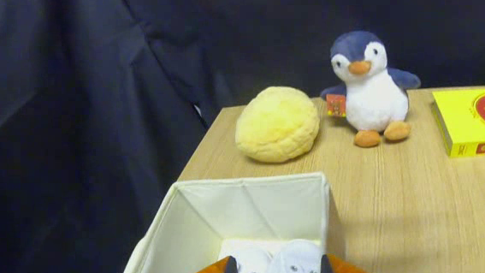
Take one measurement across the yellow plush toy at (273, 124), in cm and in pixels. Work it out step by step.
Actual size ≈ 15.5 cm
Edge pixels: (236, 124), (319, 124)
Apparent size = 319 - 236 = 83 px
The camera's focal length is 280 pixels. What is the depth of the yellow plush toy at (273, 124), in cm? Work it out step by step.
Depth = focal length × actual size / apparent size = 280 × 15.5 / 83 = 52.3 cm
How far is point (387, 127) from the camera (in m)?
0.488
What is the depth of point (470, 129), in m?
0.412
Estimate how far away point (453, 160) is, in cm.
41.9
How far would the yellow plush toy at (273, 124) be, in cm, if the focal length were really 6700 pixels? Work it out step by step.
Depth = focal length × actual size / apparent size = 6700 × 15.5 / 83 = 1251.2 cm
